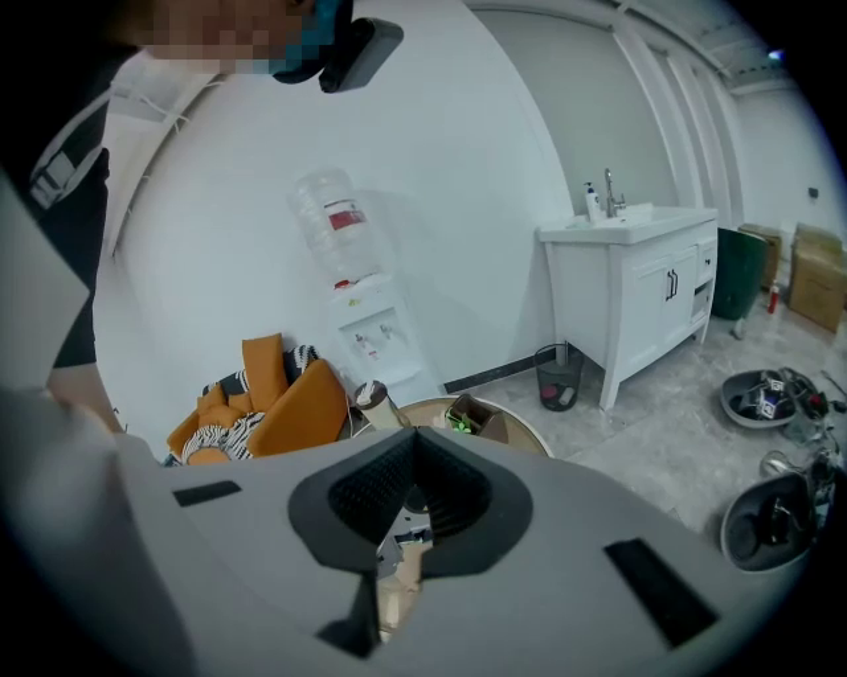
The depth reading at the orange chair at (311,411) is 96.5 centimeters.
